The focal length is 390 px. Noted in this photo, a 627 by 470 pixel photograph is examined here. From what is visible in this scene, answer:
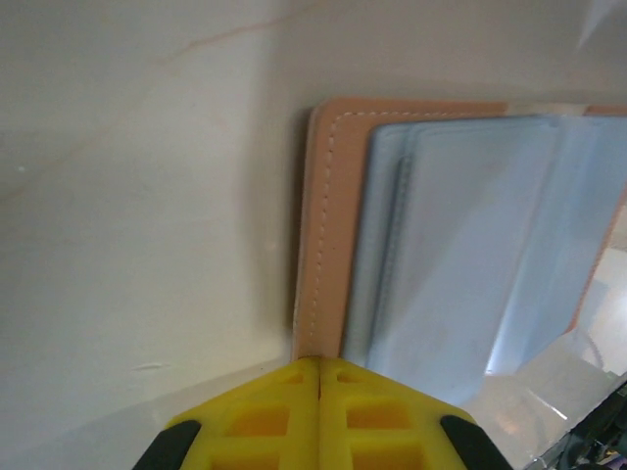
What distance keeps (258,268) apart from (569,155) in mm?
109

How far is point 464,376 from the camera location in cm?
13.5

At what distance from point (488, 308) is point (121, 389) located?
108 mm

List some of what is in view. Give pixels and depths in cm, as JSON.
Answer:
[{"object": "card holder", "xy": [328, 246], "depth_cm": 8.0}]

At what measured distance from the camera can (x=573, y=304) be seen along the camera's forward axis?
0.179 m

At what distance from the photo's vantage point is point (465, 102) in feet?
0.295

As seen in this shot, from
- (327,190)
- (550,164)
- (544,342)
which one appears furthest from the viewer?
(544,342)

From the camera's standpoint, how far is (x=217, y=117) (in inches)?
2.43

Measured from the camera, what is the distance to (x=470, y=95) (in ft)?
0.306

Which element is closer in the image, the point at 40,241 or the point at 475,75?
the point at 40,241

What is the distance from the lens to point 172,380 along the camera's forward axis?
76 mm

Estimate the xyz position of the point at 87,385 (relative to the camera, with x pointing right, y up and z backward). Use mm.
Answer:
(-39, -26, -66)

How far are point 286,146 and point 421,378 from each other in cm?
8.3

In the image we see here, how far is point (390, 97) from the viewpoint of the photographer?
0.261ft

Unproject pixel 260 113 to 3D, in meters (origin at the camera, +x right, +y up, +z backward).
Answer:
(-0.009, 0.021, -0.065)

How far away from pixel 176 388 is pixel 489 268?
3.64 inches

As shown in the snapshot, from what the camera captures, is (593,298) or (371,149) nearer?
(371,149)

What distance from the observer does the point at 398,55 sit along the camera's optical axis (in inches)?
3.02
